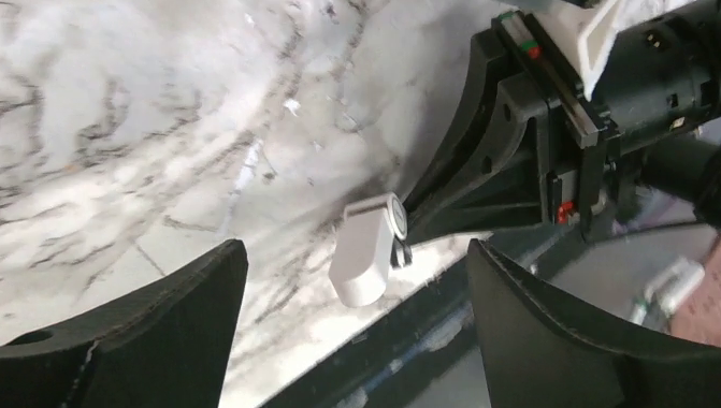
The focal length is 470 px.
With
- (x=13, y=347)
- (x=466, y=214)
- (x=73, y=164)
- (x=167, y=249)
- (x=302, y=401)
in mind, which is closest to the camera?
(x=13, y=347)

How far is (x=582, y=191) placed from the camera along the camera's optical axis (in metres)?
0.216

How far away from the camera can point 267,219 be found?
24.3cm

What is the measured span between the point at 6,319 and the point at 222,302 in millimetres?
124

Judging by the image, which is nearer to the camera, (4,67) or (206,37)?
(4,67)

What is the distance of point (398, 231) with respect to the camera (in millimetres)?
246

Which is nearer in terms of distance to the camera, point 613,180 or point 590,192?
point 590,192

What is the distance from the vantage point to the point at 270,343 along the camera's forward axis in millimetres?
283

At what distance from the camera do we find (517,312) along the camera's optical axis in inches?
3.85

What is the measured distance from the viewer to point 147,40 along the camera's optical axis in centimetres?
17.6

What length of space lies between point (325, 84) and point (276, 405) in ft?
0.696

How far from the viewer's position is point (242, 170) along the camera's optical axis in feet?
0.730

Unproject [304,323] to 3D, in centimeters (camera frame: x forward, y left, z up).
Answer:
(29.3, 3.4, -7.4)

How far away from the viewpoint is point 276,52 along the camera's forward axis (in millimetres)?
206

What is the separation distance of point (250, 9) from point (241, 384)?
0.696 feet

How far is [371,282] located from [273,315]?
0.330ft

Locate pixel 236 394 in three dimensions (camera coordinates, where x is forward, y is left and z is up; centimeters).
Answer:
(28.5, 7.4, -11.5)

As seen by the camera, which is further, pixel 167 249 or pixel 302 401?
pixel 302 401

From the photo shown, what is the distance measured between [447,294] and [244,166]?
21.6cm

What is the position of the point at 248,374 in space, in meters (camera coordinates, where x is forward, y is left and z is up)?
(0.284, 0.067, -0.102)

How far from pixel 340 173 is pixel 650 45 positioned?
0.160m

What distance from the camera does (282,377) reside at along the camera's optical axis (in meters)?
0.302

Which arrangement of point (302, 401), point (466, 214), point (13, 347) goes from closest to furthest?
point (13, 347), point (466, 214), point (302, 401)
